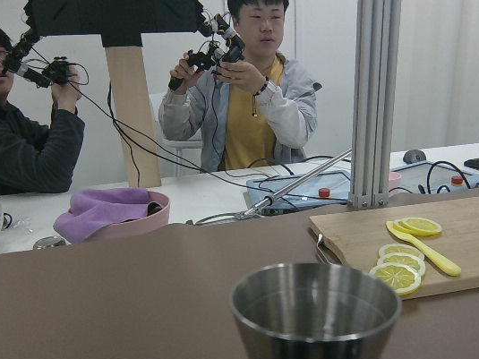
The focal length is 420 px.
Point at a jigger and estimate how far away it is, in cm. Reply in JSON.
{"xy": [315, 322], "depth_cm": 19.0}
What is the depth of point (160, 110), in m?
1.373
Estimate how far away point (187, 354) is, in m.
0.411
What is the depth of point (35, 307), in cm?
49.4
